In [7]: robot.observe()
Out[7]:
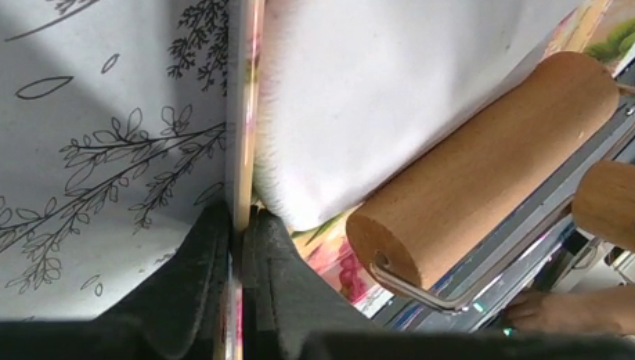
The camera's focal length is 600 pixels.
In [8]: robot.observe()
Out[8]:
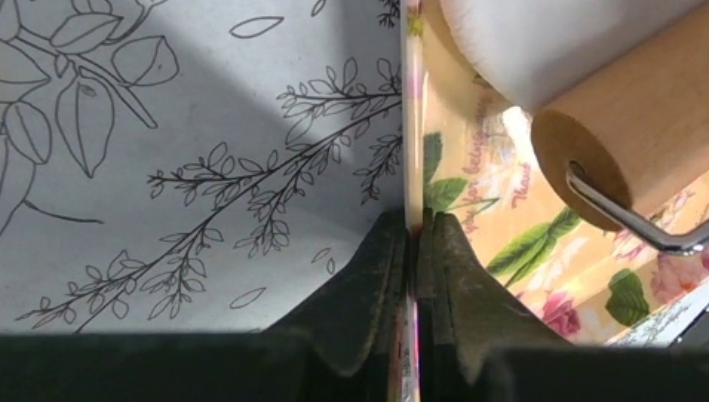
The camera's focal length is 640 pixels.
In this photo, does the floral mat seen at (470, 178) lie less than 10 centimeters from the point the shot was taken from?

No

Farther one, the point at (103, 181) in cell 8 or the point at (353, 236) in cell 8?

point at (353, 236) in cell 8

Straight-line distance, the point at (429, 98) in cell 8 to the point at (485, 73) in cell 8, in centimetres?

1.3

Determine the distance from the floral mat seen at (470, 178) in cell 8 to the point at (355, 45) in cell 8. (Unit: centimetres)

4.8

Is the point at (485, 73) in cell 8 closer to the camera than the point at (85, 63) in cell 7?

No

